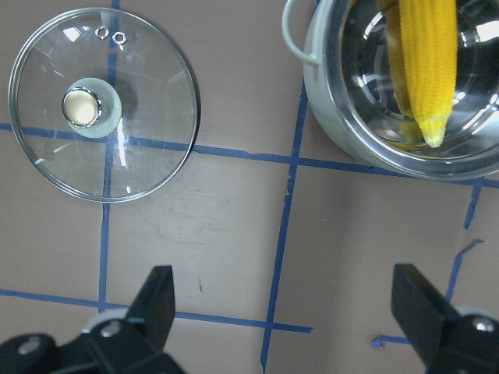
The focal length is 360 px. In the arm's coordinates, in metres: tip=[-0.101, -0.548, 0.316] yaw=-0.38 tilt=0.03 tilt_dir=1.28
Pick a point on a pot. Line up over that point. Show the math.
Pot: at (357, 114)
Spot straight below the gripper: (271, 173)
Offset right in the image ≈ 0.075 m
Offset up in the image ≈ 0.071 m
Image right, in the arm's axes = (cos(yaw), sin(yaw)) = (cos(-0.38), sin(-0.38)) = (0.929, -0.371)
Image up, in the arm's axes = (-sin(yaw), cos(yaw)) = (0.371, 0.929)
Move = offset right × image right + offset up × image up = 0.075 × (0.929, -0.371) + 0.071 × (0.371, 0.929) = (0.096, 0.038) m
New position = tip + move = (-0.101, -0.548) + (0.096, 0.038) = (-0.005, -0.510) m
Distance to move = √(0.096² + 0.038²) = 0.103 m
Lined up already (within 0.02 m)? 0.103 ≥ 0.02, so no
